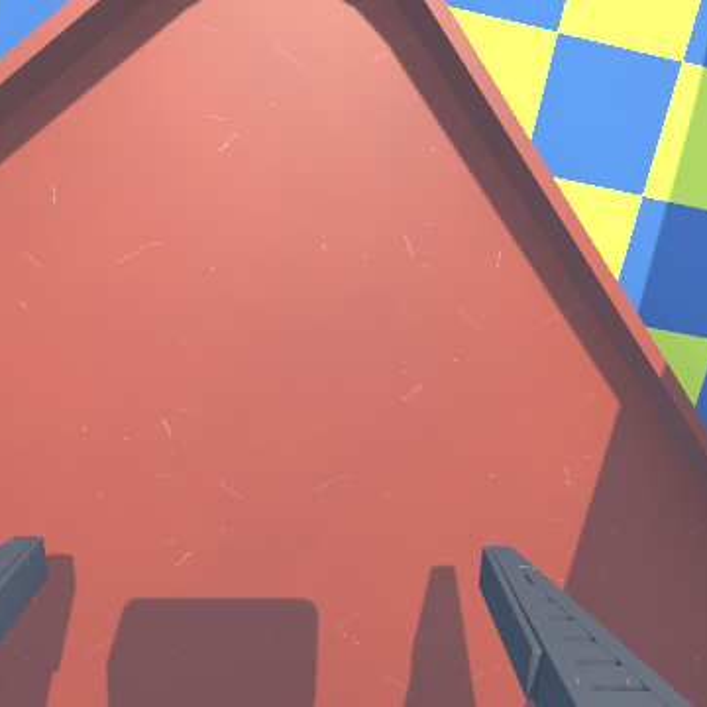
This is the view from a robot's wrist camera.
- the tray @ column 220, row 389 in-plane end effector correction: Left: 1.1 cm, up: 2.7 cm
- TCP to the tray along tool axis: 2.3 cm
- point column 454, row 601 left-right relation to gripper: Right
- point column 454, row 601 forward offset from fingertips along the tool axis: 2.4 cm
